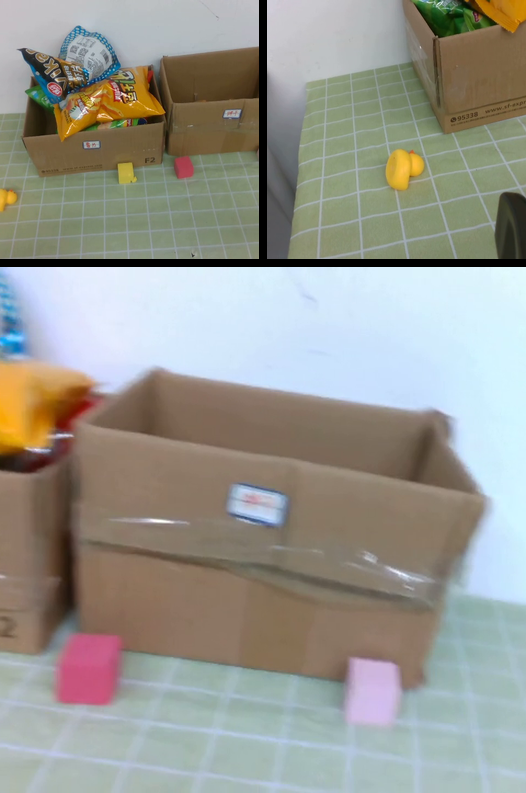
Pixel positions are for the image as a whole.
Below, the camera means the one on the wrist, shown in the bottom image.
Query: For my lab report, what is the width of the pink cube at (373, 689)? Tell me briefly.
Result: The width of the pink cube at (373, 689) is 4.1 centimeters.
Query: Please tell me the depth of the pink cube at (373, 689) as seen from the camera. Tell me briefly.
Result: From the lens, the pink cube at (373, 689) is about 50.6 centimeters away.
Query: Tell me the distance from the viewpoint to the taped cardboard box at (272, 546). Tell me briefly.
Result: The range from the camera to the taped cardboard box at (272, 546) is 48.3 centimeters.
